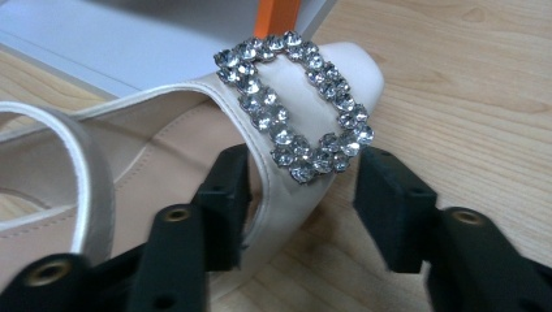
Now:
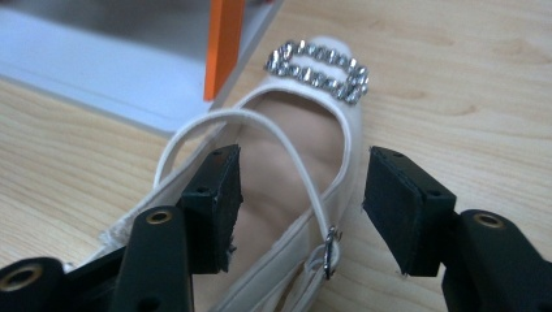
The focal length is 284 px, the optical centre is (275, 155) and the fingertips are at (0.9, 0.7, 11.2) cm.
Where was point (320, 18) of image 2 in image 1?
[396, 5]
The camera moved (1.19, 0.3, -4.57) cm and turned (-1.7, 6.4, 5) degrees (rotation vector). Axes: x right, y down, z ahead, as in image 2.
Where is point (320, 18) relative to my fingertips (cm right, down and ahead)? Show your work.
In image 1: (396, 5)
Lens distortion: small
With the camera's turn undone = (396, 5) rotated by (1.7, -6.4, -5) degrees = (348, -9)
Disparity in x = 348 - 320 = 28 px
Pixels from centre = 348 - 275 = 73 px
Depth = (focal length · move right - pixels from centre · move ahead) / disparity = (284 · 1.19 - 73 · (-4.57)) / 28 = (337.96 - (-333.61)) / 28 = 671.57 / 28 = 24.0 cm
Right of the camera ≈ 3.9 cm
Down from the camera ≈ -11.7 cm
Offset = (right, down, depth) - fingertips = (3.9, -11.7, 24.0) - (0.9, 0.7, 11.2) = (3.0, -12.4, 12.8) cm
Between the fingers? no
